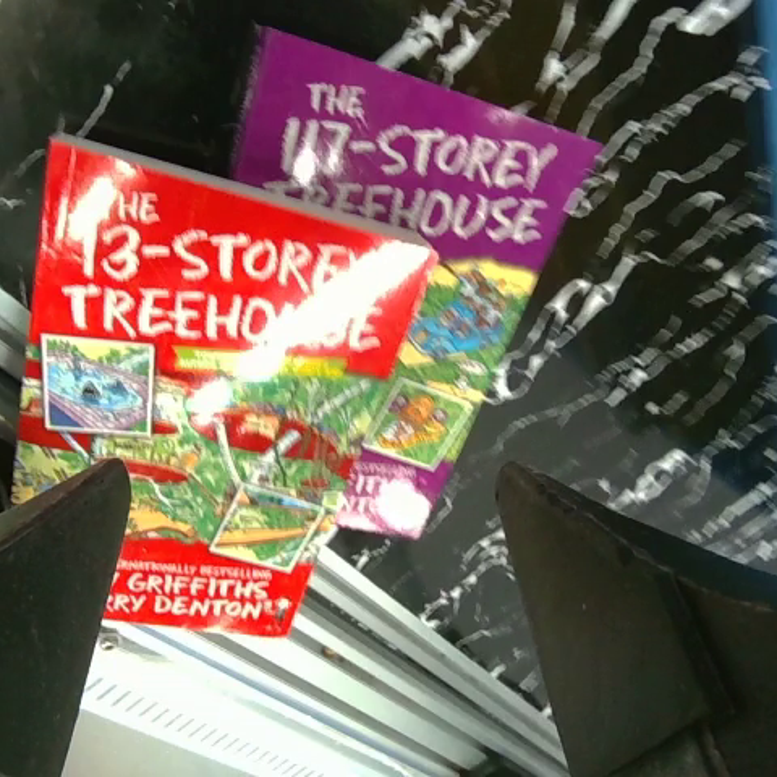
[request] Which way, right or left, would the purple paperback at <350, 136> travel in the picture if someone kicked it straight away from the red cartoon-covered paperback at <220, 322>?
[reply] right
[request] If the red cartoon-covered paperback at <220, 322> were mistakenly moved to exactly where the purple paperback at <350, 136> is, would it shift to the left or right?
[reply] right
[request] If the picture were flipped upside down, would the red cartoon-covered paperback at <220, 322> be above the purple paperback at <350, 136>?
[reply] yes
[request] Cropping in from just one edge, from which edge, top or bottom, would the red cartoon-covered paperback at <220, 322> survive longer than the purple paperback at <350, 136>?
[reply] top
